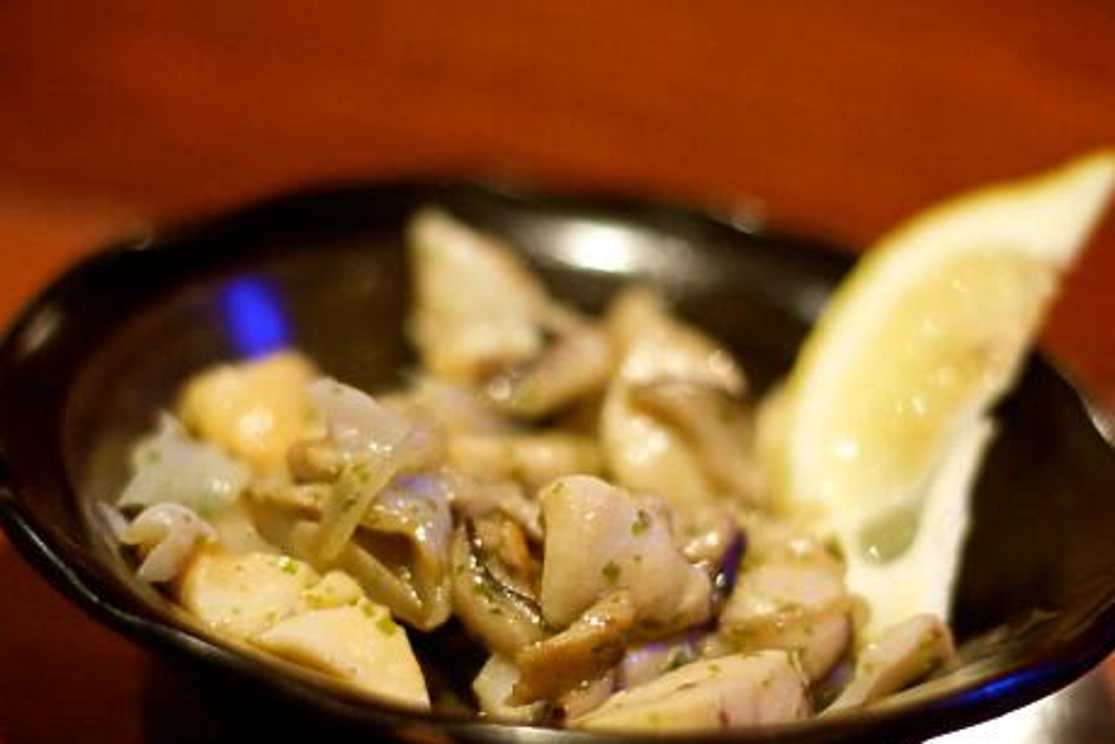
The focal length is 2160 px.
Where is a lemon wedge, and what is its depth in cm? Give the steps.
Position in the image: (924, 375)
Endpoints: (851, 584), (1099, 151)
Size in pixels = √((1099 - 851)² + (584 - 151)²) = 499 px
Physical size ≈ 6.3 cm
Depth = focal length × physical size / size in pixels = 2160 × 6.3 / 499 = 27.3 cm
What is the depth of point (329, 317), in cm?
28.6
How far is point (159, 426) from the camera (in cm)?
25.5
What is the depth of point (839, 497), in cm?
26.6
